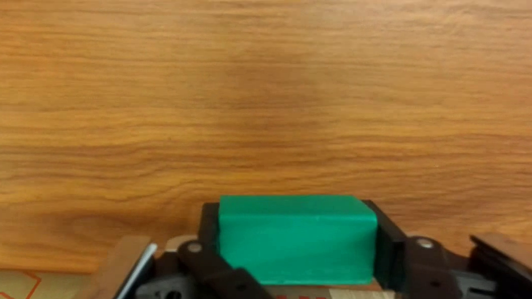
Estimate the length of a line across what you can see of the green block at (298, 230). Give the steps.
Actual size ≈ 4.0 cm
Edge pixels: (298, 195), (298, 285)
Apparent size = 285 − 195 = 90 px
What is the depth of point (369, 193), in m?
0.213
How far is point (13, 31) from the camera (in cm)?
19.7
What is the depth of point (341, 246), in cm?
14.5
